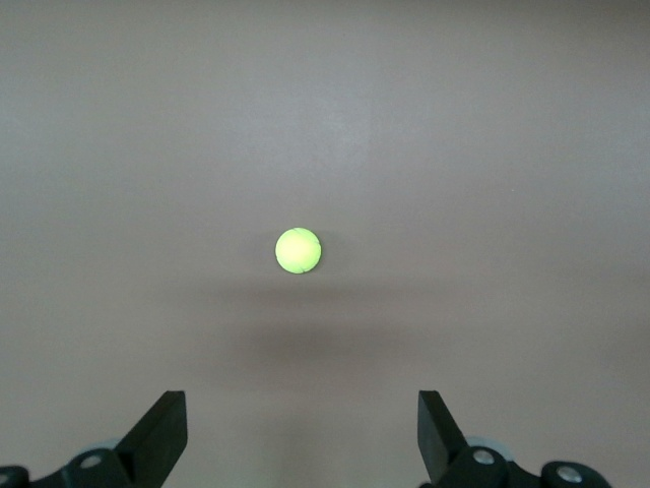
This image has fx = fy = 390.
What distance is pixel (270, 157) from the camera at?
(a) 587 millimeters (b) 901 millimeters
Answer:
(a)
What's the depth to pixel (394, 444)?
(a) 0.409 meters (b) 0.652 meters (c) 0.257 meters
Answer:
(b)
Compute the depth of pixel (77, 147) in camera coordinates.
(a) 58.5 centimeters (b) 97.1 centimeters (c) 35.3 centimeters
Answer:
(a)
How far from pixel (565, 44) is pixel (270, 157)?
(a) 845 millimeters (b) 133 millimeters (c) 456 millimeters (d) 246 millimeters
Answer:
(c)
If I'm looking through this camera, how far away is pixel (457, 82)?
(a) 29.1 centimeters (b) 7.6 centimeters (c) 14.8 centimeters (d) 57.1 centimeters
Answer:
(d)
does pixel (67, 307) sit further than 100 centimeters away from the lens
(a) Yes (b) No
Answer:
(b)
